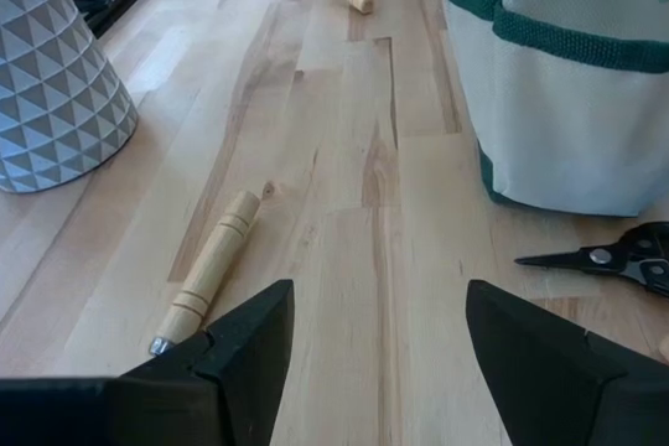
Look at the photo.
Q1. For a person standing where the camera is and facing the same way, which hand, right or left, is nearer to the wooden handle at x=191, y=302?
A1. left

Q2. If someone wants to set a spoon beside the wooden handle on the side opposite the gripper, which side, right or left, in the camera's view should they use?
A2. left

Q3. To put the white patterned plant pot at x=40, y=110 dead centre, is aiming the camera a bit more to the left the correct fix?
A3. yes

